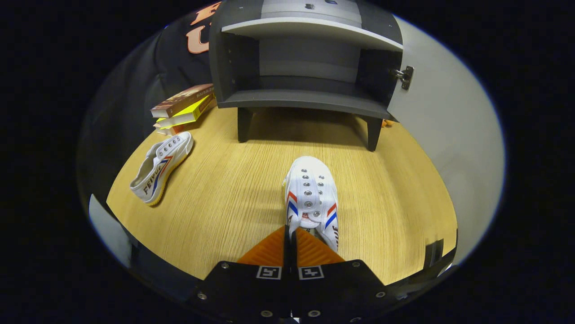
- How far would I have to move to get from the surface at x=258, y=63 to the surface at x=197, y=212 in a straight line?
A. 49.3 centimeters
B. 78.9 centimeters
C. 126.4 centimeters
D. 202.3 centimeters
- A.
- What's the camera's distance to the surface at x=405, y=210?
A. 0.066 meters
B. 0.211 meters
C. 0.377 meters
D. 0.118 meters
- B.
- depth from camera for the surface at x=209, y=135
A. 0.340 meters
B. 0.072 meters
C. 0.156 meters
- A.
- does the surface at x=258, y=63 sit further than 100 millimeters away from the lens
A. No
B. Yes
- B.
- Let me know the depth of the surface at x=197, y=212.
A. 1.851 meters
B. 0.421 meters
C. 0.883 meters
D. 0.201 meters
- D.
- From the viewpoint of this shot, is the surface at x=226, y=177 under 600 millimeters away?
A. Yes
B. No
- A.
